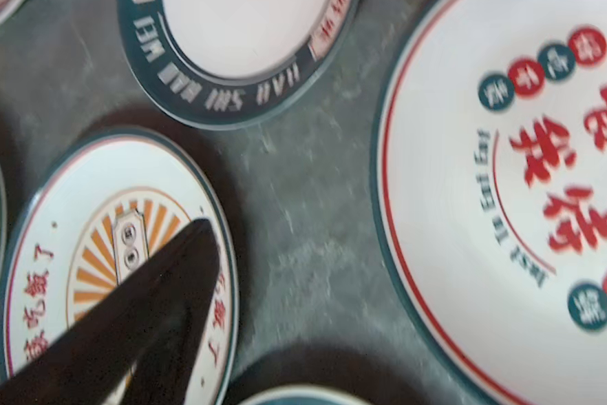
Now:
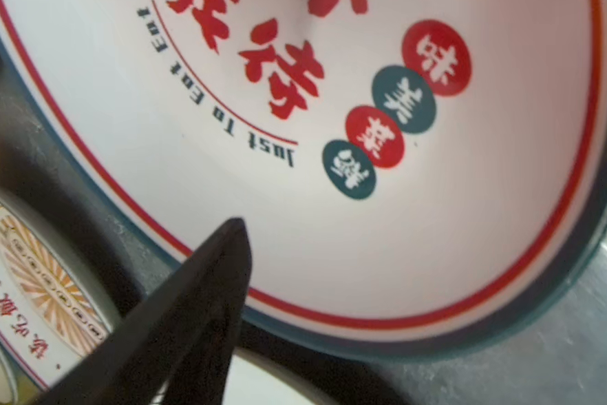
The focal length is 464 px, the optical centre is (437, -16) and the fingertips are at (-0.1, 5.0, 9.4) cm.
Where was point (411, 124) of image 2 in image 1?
out of view
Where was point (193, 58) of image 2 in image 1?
[503, 180]
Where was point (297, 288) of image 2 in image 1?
[506, 375]
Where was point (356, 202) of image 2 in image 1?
[581, 332]
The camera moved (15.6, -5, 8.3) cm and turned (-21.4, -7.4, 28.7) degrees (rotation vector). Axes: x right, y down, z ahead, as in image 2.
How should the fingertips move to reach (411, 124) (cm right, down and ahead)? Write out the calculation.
Same point in image 1: out of view, so can't triangulate
Depth by eye ≈ 12.0 cm
Right of the camera ≈ -0.7 cm
Down from the camera ≈ 3.4 cm
Offset = (right, down, depth) − fingertips = (-0.7, 3.4, 12.0) − (-0.1, 5.0, 9.4) = (-0.6, -1.6, 2.6) cm
Is that point where the fingertips would close? no
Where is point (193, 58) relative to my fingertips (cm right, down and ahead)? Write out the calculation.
Same point in image 1: (503, 180)
Lens distortion: small
With the camera's turn undone = (503, 180) rotated by (21.4, 7.4, -28.7) degrees = (600, -61)
Disparity in x = 600 − 193 = 407 px
Pixels from centre = 600 − 437 = 163 px
Depth = (focal length × move right − pixels from centre × move ahead) / disparity = (464 × 15.6 − 163 × 8.3) / 407 = (7238.4 − 1352.9) / 407 = 5885.5 / 407 = 14.5 cm
Right of the camera = (x − centre x) × depth / focal length = (193 − 437) × 14.5 / 464 = -7.6 cm
Down from the camera = (y − centre y) × depth / focal length = (58 − (-16)) × 14.5 / 464 = 2.3 cm
Offset = (right, down, depth) − fingertips = (-7.6, 2.3, 14.5) − (-0.1, 5.0, 9.4) = (-7.5, -2.7, 5.1) cm
Is that point where the fingertips would close? no
